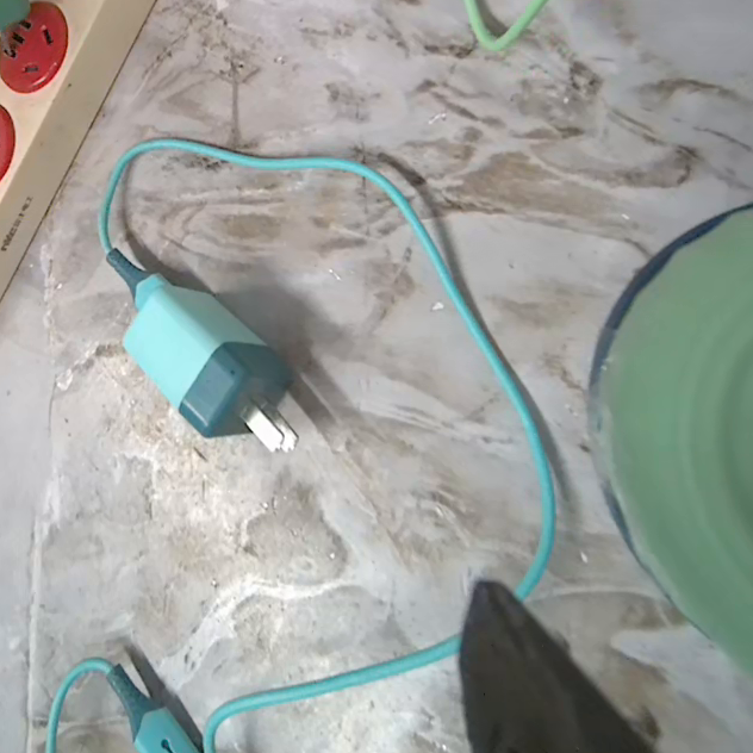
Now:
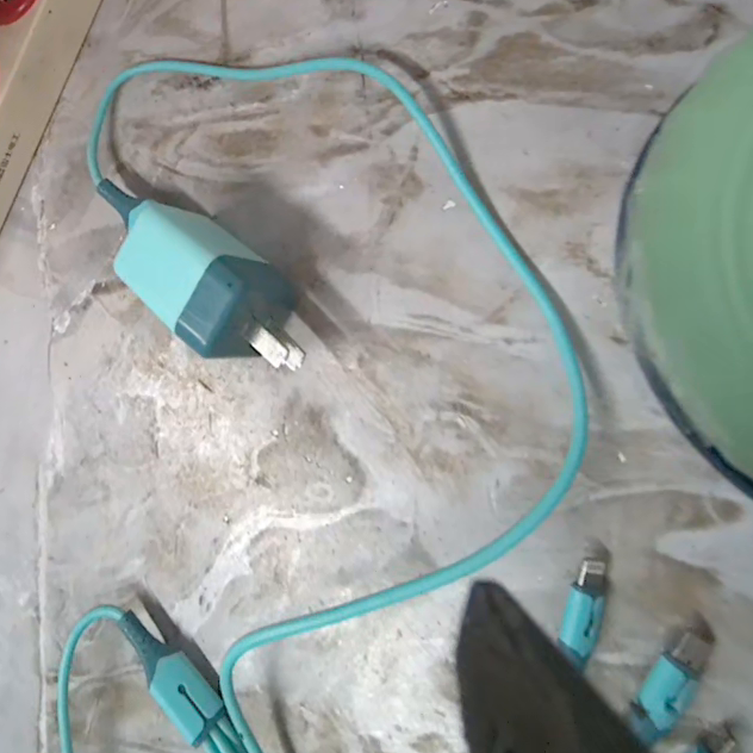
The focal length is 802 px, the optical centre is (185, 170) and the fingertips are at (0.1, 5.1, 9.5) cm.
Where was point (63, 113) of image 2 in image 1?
[76, 178]
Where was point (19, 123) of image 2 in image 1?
[33, 186]
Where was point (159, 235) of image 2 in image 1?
[167, 315]
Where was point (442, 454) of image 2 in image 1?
[420, 540]
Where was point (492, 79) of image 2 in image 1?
[483, 193]
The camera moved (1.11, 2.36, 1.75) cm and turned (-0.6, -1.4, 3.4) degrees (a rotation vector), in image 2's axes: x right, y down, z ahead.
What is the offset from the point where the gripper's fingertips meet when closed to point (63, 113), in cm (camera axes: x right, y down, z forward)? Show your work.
Same point in image 1: (76, 178)
Lens distortion: small, but non-square pixels can throw off triangulation
Depth by eye ≈ 32.4 cm
Right of the camera ≈ -4.9 cm
Down from the camera ≈ -2.1 cm
From the fingertips = (right, down, depth) - fingertips = (-4.9, -2.1, 32.4) - (0.1, 5.1, 9.5) = (-5.0, -7.2, 22.9) cm
Between the fingers? no
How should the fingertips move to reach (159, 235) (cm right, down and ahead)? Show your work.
Same point in image 1: (167, 315)
Lens distortion: small, but non-square pixels can throw off triangulation
Depth by eye ≈ 24.3 cm
Right of the camera ≈ -0.8 cm
Down from the camera ≈ 1.8 cm
From the fingertips = (right, down, depth) - fingertips = (-0.8, 1.8, 24.3) - (0.1, 5.1, 9.5) = (-0.9, -3.3, 14.8) cm
Between the fingers? no
